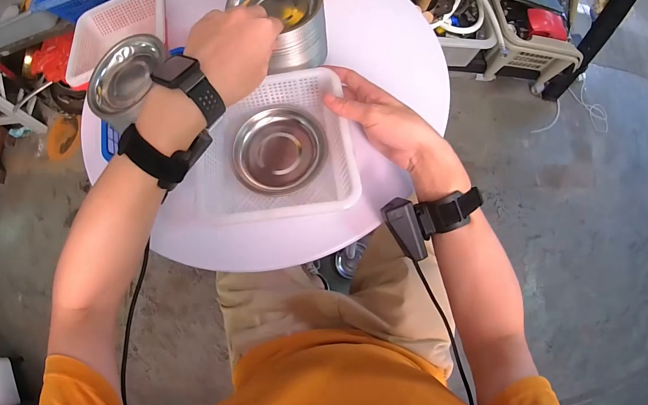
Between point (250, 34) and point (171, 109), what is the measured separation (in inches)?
3.68

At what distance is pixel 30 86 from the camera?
1097 millimetres

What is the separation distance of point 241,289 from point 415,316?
29.9 centimetres

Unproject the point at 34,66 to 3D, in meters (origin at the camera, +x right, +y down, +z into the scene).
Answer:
(-1.185, -0.534, 0.963)

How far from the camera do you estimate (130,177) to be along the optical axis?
0.242 meters

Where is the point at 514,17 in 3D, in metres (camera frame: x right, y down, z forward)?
(0.661, -0.580, 0.899)

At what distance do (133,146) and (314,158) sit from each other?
22.0cm

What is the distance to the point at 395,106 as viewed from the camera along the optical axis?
34.1 centimetres

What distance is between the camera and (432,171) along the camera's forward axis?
341mm

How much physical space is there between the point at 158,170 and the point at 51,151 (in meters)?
1.528

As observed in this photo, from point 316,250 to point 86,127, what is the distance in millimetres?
410

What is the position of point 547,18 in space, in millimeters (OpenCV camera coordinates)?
(682, -503, 751)

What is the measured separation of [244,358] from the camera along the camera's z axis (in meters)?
0.535

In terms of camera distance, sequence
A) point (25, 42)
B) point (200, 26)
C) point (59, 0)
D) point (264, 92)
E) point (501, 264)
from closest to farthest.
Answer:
point (200, 26) → point (501, 264) → point (264, 92) → point (59, 0) → point (25, 42)

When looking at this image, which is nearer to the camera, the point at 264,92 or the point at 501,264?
the point at 501,264

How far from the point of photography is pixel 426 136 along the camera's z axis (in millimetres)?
331

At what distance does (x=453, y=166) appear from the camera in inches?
13.08

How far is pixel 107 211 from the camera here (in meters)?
0.234

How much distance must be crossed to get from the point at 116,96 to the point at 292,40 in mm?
228

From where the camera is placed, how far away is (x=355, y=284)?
0.651 meters

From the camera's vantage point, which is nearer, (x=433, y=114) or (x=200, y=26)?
(x=200, y=26)

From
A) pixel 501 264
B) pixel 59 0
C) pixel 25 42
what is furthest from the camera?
pixel 25 42
